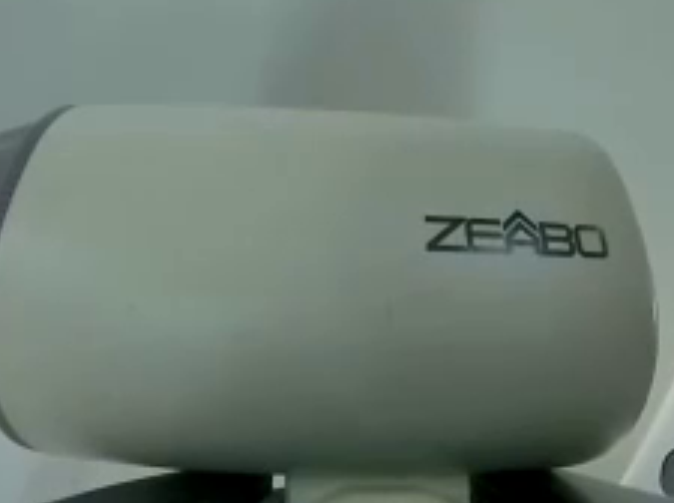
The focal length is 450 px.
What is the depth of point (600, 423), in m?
0.066
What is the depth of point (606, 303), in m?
0.065
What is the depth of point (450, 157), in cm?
7.0
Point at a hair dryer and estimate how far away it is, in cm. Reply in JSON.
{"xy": [301, 288], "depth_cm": 6.0}
